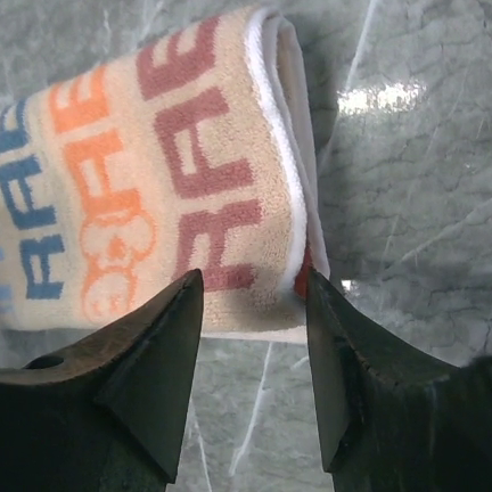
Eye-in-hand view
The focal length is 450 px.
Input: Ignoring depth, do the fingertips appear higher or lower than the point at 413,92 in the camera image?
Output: lower
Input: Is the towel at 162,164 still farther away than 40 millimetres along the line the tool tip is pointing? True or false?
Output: true
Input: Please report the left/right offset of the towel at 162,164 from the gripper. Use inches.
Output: left: 1.5 inches
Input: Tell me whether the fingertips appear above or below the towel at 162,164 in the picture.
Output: below
